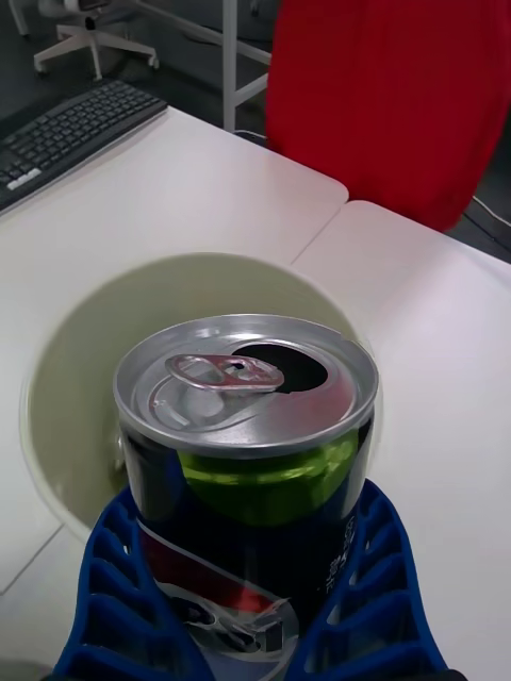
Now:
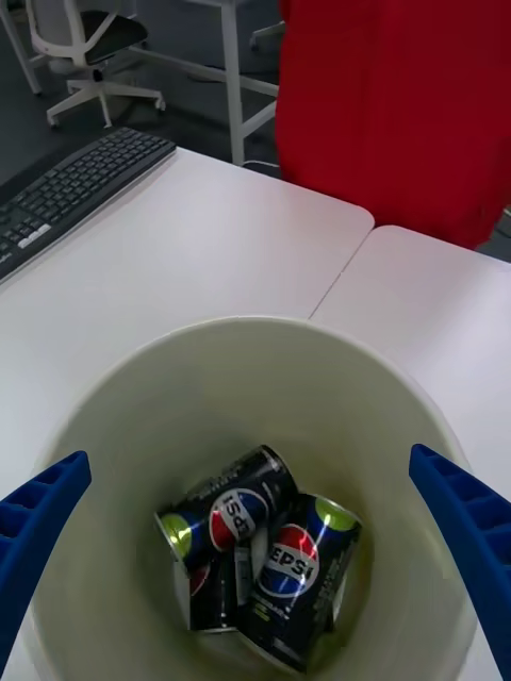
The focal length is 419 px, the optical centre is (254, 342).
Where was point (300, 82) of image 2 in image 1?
[291, 54]
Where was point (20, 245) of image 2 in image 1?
[10, 186]
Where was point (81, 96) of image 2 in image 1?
[71, 43]
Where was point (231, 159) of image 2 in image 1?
[222, 125]
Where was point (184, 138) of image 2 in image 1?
[176, 99]
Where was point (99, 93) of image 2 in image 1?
[91, 42]
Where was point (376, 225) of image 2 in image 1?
[350, 198]
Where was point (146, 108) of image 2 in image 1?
[139, 63]
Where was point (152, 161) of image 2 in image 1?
[143, 117]
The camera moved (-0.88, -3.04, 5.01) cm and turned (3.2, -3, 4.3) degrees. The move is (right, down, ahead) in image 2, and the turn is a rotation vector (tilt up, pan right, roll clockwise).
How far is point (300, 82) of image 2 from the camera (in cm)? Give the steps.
Match in image 1: (291, 54)
Lens distortion: small
Without the rotation = (291, 54) rotated by (-3.2, 3, -4.3) degrees = (291, 83)
Disparity in x = 291 - 300 = -9 px, too small to triangulate
Depth ~ 59.5 cm
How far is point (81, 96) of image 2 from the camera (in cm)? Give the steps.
Match in image 1: (71, 43)
Lens distortion: small
Without the rotation = (71, 43) rotated by (-3.2, 3, -4.3) degrees = (83, 96)
Disparity in x = 83 - 81 = 2 px, too small to triangulate
Depth ~ 249.1 cm
